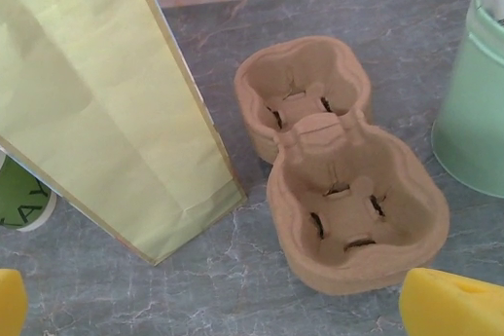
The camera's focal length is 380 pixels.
Operator: A gripper heading camera-right to come level with the cardboard cup carriers halts here. Which error is this, stopped short or overshot?
a: overshot b: stopped short
Robot: b: stopped short
Operator: When adding a border on one side to centre the paper bag @ <80, 97>, which side is left without a border, right or left?
a: right b: left
Robot: a: right
Operator: Would turning the camera right reduce the error in centring the paper bag @ <80, 97>?
a: yes b: no
Robot: b: no
Operator: Splitting the image down the middle and listing items per half, on which half's list, right or left, does the cardboard cup carriers not appear?
a: left b: right
Robot: a: left
